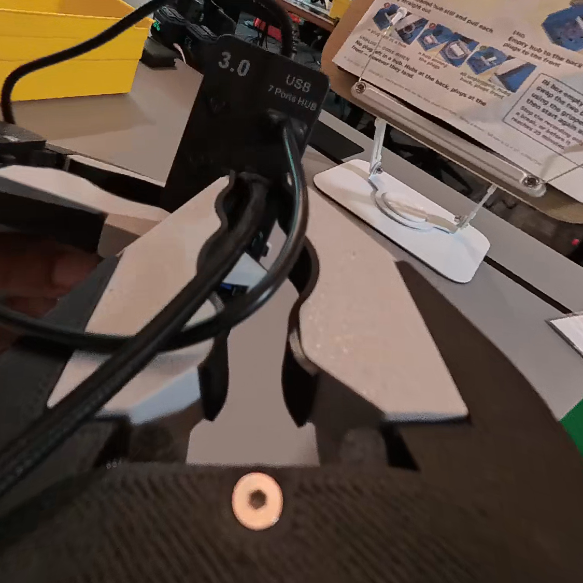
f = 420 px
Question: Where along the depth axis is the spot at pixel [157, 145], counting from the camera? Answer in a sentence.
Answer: It's roughly 460 mm from the lens.

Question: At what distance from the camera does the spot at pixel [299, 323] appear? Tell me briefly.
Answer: Close to 81 mm.

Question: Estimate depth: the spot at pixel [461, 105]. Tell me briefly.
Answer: 391 mm.

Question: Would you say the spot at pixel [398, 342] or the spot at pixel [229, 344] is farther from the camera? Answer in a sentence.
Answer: I think the spot at pixel [229, 344].

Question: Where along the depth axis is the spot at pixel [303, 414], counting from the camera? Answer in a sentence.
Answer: I'd say 85 mm.

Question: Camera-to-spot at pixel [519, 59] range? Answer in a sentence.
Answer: It's 376 mm away.

